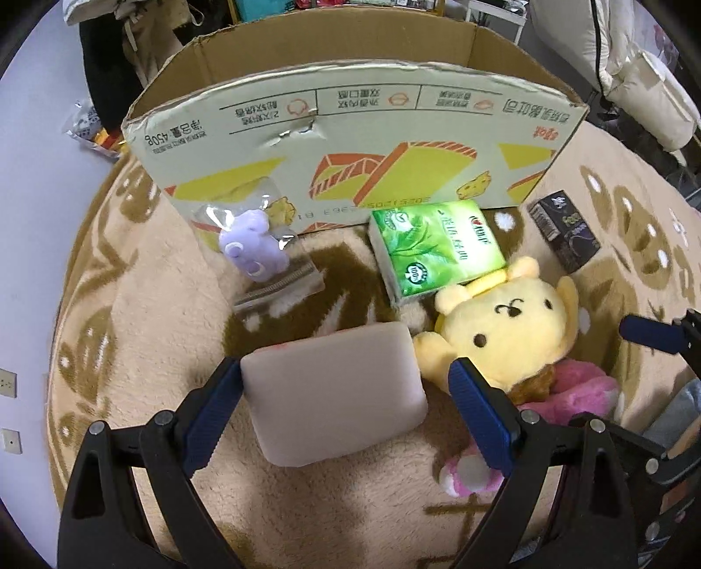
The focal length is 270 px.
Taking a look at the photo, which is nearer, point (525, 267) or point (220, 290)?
point (525, 267)

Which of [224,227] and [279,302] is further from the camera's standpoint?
[279,302]

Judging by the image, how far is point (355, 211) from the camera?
6.35 inches

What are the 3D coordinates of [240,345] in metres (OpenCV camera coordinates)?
(-0.066, 0.037, 0.155)

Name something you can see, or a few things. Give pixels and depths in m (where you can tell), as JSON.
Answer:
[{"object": "clear bag", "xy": [254, 249]}, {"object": "wall", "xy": [31, 184]}, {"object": "pale pink soft block", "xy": [332, 389], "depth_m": 0.105}, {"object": "green tissue pack", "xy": [433, 249], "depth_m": 0.144}, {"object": "open cardboard box", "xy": [350, 145], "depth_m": 0.110}]

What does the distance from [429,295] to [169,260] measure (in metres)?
0.189

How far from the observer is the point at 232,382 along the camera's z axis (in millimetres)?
98

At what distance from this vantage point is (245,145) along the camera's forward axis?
0.097 metres

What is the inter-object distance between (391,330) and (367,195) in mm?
78

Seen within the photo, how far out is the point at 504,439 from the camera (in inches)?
2.39

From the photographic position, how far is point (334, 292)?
0.549ft

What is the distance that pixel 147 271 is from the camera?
0.174 meters

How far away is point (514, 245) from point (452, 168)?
88 millimetres

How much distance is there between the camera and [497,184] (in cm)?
15.5

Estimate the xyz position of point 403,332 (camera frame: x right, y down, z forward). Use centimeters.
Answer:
(2.6, 2.1, 12.1)

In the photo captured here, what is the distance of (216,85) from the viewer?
0.217 ft

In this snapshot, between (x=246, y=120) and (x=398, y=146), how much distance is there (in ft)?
0.230

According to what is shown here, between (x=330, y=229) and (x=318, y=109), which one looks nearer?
(x=318, y=109)
